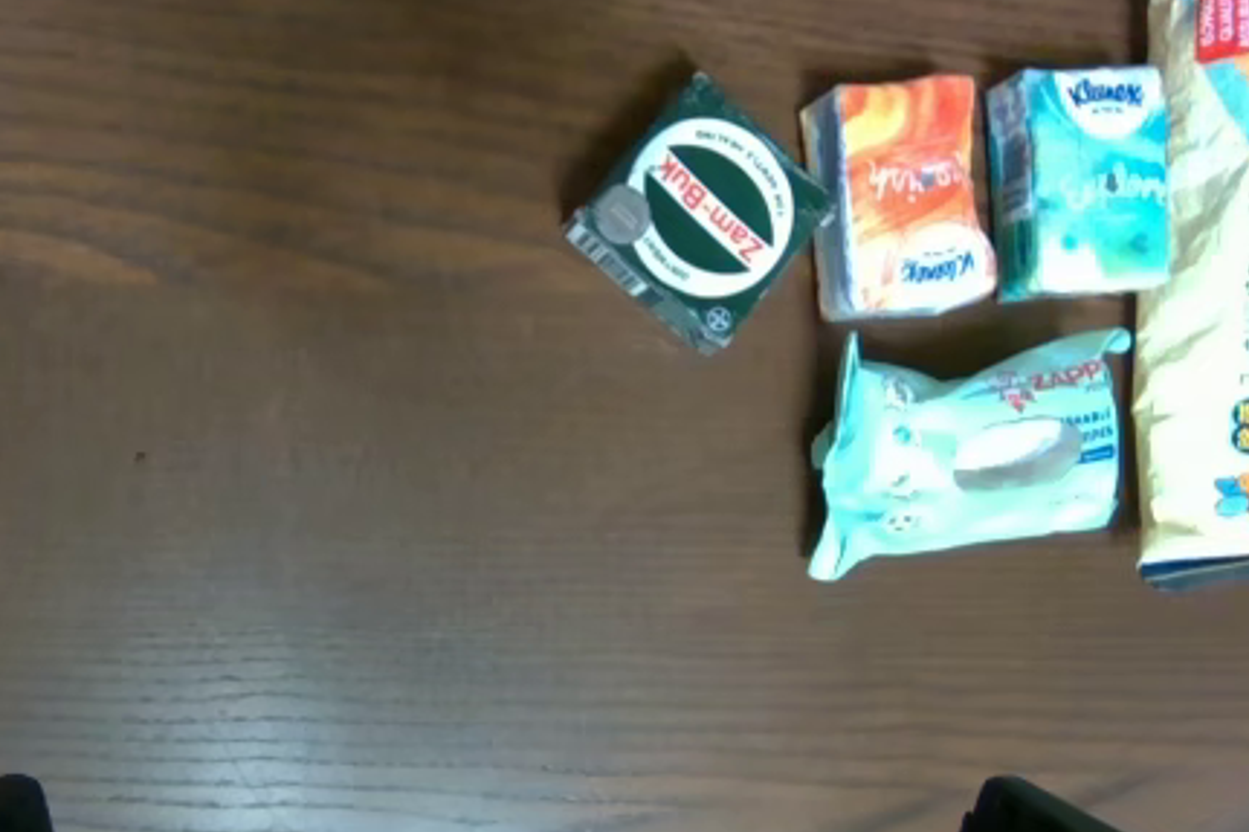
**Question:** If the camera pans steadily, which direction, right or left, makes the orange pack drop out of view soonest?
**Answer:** left

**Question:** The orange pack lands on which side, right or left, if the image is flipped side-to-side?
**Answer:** left

